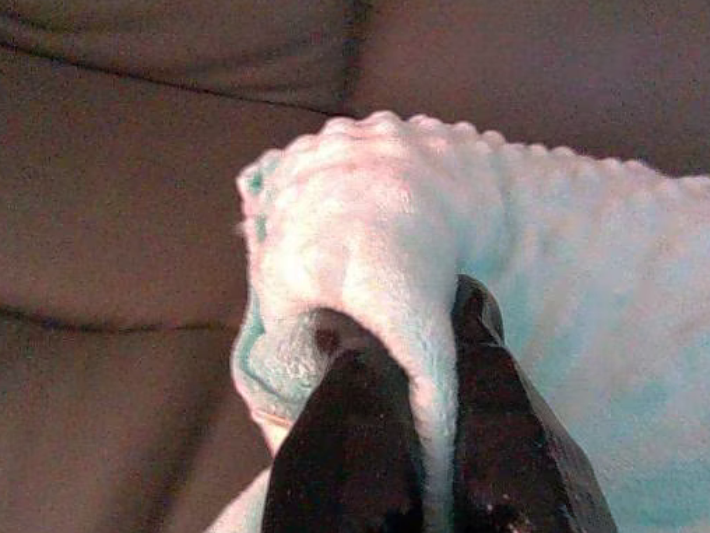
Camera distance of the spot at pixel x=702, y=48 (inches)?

Around 19.2 in.

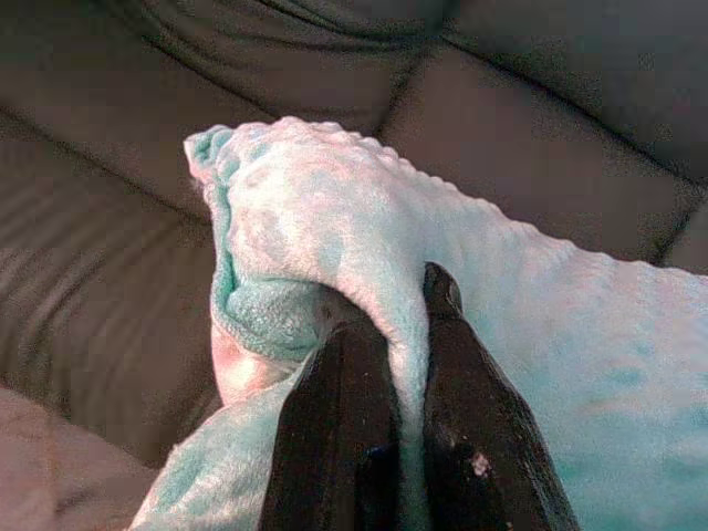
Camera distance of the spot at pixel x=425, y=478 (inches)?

Around 2.6 in.

